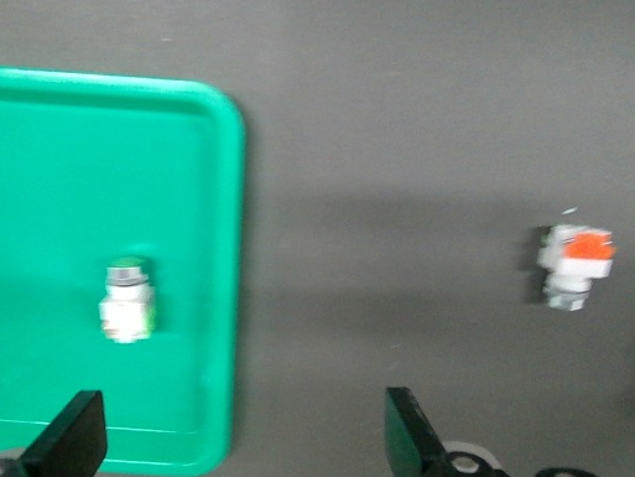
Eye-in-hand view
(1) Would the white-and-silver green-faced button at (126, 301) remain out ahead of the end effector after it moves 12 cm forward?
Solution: Yes.
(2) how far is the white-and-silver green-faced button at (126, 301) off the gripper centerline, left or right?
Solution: Left by 10.5 cm.
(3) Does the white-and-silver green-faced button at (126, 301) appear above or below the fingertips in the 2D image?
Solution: Above.
